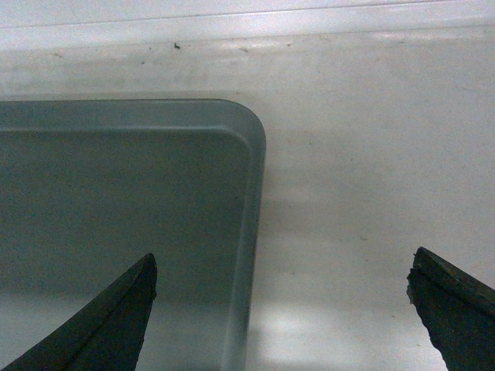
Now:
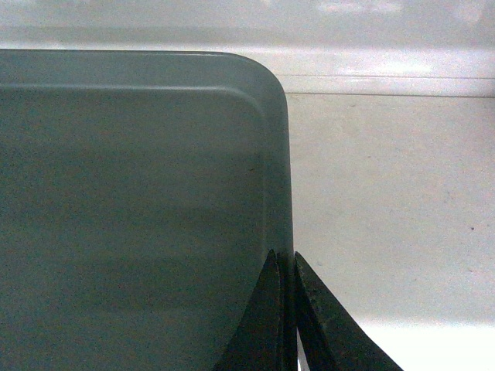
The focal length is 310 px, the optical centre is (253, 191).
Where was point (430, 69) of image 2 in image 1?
out of view
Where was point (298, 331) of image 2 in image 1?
on the gripper
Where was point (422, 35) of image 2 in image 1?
out of view
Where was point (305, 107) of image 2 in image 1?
[343, 42]
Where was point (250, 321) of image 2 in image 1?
on the gripper
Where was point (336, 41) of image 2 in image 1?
out of view
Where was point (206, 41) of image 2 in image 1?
out of view
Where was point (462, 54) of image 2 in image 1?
out of view
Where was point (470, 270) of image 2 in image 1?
out of view
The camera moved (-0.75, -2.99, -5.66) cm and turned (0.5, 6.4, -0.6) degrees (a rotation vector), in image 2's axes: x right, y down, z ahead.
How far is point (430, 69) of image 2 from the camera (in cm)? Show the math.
In image 1: out of view, so can't triangulate
Depth by eye ≈ 28.8 cm
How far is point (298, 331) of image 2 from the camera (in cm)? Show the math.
In image 1: it moves with the camera, so can't triangulate
Depth by eye ≈ 8.3 cm
